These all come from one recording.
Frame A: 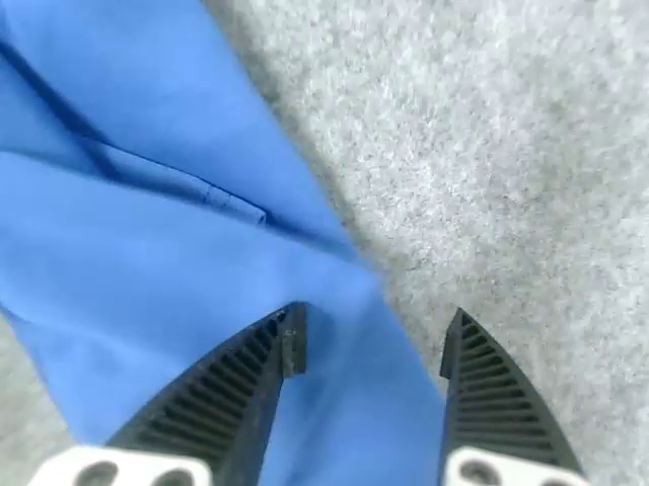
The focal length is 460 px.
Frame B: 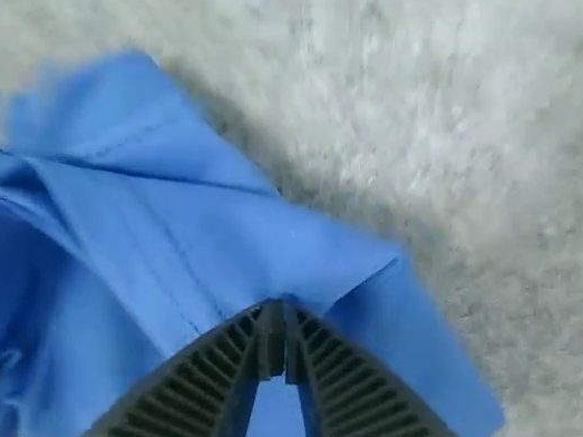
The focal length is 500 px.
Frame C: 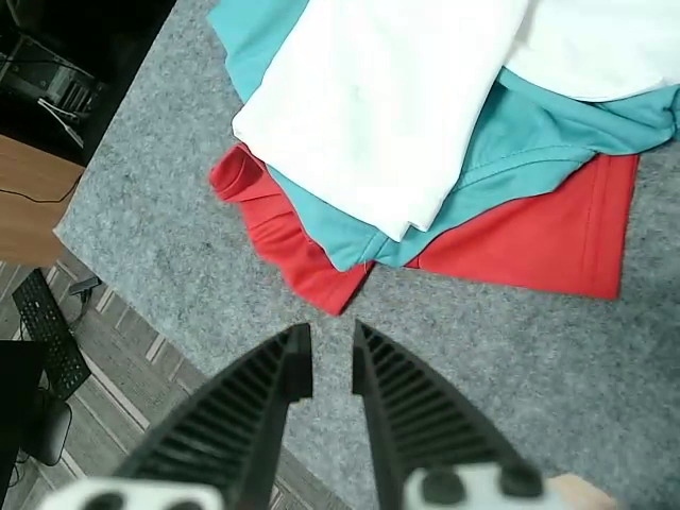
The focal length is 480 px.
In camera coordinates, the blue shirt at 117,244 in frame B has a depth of 5.3 in.
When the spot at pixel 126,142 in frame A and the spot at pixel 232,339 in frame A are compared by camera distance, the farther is the spot at pixel 126,142 in frame A.
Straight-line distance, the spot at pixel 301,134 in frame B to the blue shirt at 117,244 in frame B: 2.5 in.
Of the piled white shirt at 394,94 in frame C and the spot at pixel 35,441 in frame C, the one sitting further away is the spot at pixel 35,441 in frame C.
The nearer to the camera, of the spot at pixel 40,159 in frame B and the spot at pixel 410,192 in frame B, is the spot at pixel 40,159 in frame B.
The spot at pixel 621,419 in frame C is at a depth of 9.4 in.
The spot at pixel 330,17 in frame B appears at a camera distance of 6.0 in.
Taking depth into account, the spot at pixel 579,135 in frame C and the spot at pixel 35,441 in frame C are 51.7 in apart.
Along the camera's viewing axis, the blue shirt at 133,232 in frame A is 5.4 in out.
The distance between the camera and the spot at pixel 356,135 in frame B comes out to 6.2 in.
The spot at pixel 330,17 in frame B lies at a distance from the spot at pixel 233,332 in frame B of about 3.8 in.
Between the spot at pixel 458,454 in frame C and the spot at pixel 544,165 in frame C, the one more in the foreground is the spot at pixel 458,454 in frame C.
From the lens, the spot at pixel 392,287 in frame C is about 11.7 in away.
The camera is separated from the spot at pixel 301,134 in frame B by 6.2 in.
